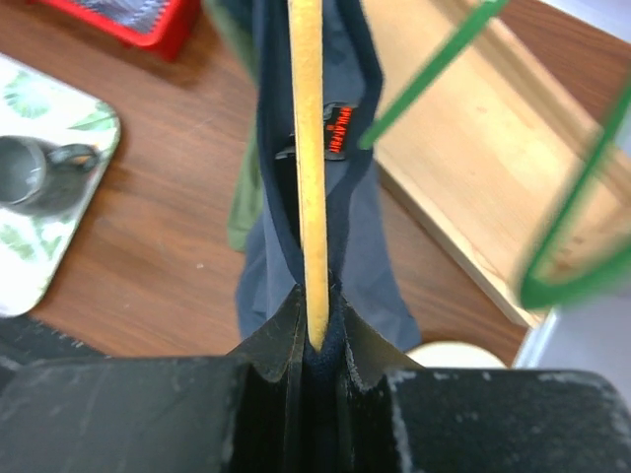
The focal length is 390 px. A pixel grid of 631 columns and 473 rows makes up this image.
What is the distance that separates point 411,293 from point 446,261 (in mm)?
64

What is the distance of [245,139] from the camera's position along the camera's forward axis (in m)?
0.527

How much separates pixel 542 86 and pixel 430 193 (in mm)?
194

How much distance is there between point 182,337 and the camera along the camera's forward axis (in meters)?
0.518

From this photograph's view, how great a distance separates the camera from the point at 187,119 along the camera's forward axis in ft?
1.730

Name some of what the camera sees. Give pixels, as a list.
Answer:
- green hanger (553, 291)

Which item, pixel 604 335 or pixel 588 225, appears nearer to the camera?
pixel 604 335

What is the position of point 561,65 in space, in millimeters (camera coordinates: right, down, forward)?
(336, -250, 541)

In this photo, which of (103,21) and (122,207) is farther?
(122,207)

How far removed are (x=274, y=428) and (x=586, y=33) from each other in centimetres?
69.7

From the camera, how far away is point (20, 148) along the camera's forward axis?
44.0cm

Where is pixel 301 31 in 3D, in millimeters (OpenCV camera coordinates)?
(-4, -36, 65)

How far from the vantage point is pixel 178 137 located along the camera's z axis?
0.526 metres

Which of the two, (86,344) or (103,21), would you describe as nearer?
(103,21)

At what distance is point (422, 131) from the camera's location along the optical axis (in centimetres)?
52.6

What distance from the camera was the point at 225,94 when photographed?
1.735 ft

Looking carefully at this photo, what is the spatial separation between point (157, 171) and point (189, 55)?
0.548ft

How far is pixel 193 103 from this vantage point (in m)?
0.528
